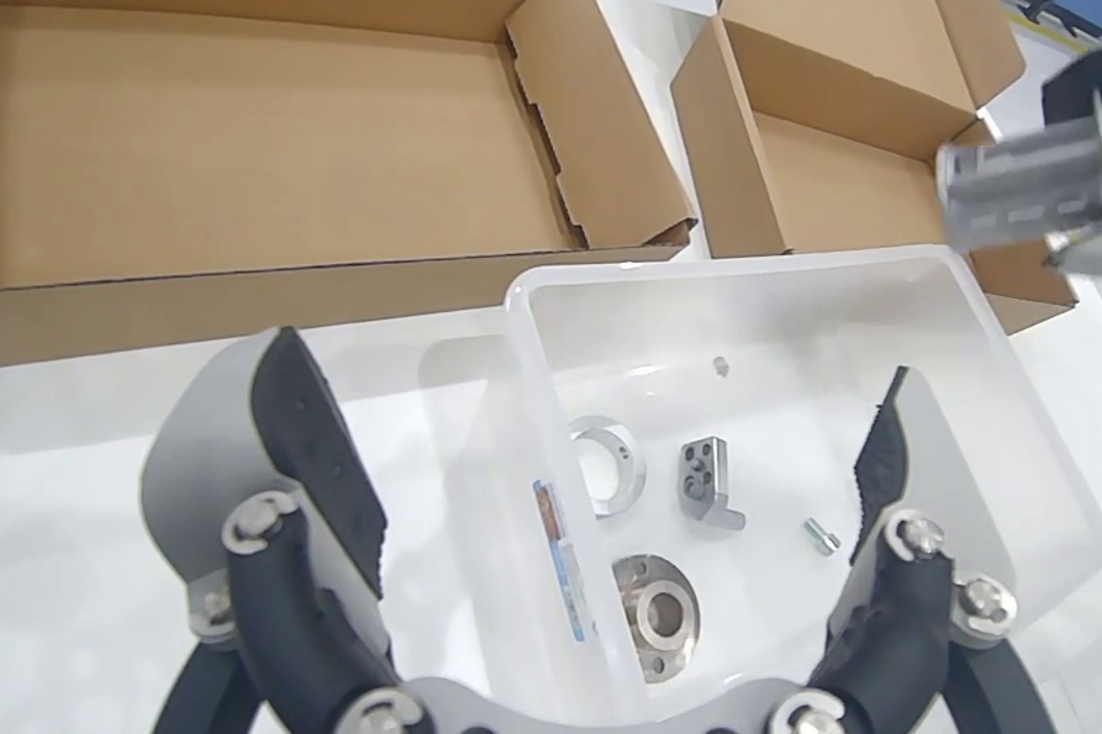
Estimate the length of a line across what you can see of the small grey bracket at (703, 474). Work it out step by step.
Actual span ~ 4.7 cm
Opposite edges: (694, 441), (717, 527)
Apparent span = sqrt((717 - 694)**2 + (527 - 441)**2) = 89 px
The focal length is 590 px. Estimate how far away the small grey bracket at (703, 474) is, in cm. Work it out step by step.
Depth = focal length * actual span / apparent span = 590 * 4.7 / 89 = 31.2 cm
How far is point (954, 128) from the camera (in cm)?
54.9
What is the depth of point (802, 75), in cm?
47.2
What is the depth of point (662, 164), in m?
0.32
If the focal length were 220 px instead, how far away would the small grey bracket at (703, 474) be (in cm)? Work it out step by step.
Depth = focal length * actual span / apparent span = 220 * 4.7 / 89 = 11.6 cm
